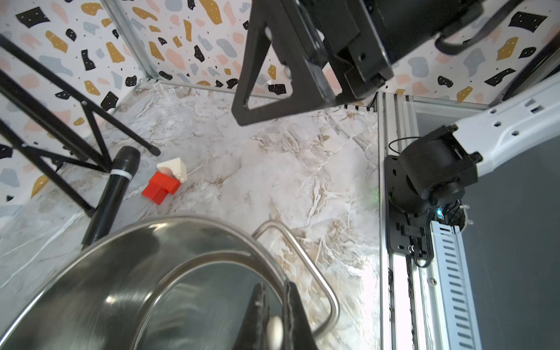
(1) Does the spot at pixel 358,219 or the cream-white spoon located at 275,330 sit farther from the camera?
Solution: The spot at pixel 358,219 is the farther one.
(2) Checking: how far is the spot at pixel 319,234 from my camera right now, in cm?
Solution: It's about 36.3 centimeters away.
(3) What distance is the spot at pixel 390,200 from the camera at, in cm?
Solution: Close to 37.8 centimeters.
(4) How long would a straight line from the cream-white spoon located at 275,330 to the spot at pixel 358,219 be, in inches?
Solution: I'd say 13.3 inches.
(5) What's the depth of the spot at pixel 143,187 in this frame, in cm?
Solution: Roughly 42.1 centimeters from the viewpoint.
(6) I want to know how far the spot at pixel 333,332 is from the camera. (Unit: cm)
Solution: About 29.1 centimeters from the camera.
